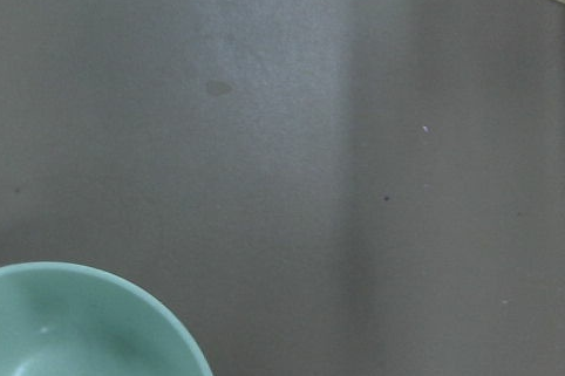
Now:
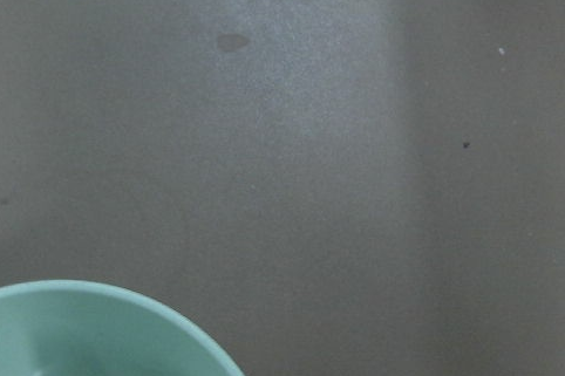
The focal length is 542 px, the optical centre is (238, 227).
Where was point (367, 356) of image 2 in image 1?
[287, 350]
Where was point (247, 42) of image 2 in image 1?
[230, 90]
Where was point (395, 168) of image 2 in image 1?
[330, 208]
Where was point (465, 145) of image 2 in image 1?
[386, 199]
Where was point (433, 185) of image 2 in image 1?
[356, 225]
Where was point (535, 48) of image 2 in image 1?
[450, 130]
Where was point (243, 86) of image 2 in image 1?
[221, 125]
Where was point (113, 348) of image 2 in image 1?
[94, 320]
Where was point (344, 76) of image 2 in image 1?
[301, 130]
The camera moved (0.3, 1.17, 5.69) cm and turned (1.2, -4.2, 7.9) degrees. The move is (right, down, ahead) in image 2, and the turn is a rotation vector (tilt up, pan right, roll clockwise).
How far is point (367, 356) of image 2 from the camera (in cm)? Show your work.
Match in image 1: (287, 350)
Lens distortion: small
Corrected for the turn = (287, 350) rotated by (-1.2, 4.2, -7.9) degrees = (345, 353)
Parallax in x = 345 − 367 = -22 px
Pixels from centre = 345 − 238 = 107 px
Depth = (focal length × move right − pixels from centre × move ahead) / parallax = (542 × 0.3 − 107 × 5.69) / (-22) = (162.6 − 608.83) / (-22) = -446.23 / (-22) = 20.3 cm
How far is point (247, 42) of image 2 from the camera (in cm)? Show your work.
Match in image 1: (230, 90)
Lens distortion: small
Corrected for the turn = (230, 90) rotated by (-1.2, 4.2, -7.9) degrees = (252, 102)
Parallax in y = 102 − 42 = 60 px
Pixels from centre = 102 − 227 = -125 px
Depth = (focal length × move down − pixels from centre × move ahead) / parallax = (542 × 1.17 − (-125) × 5.69) / 60 = (634.14 − (-711.25)) / 60 = 1345.39 / 60 = 22.4 cm
